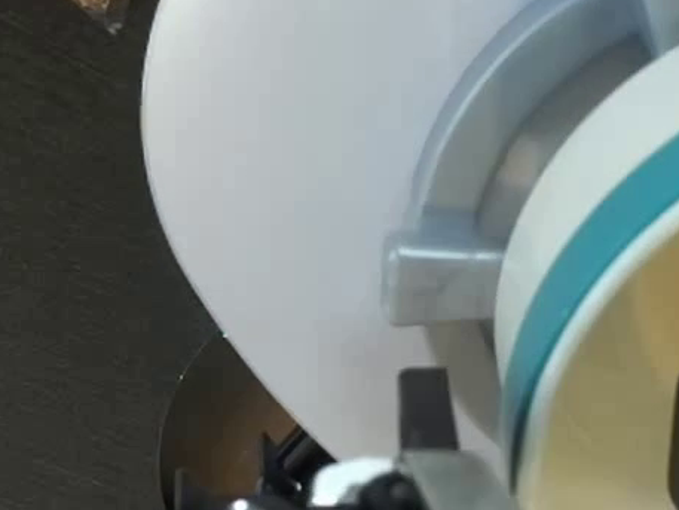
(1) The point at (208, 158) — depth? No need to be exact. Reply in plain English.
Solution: Looks like 226 mm.
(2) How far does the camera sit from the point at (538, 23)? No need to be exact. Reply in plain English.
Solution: The depth is 204 mm.
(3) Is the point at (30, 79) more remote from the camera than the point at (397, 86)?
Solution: yep
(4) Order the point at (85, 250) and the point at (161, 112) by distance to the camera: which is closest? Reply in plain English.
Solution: The point at (161, 112) is closer.
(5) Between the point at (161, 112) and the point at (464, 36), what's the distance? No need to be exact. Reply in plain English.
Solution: Estimated: 63 mm.
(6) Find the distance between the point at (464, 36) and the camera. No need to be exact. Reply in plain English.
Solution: 214 mm.
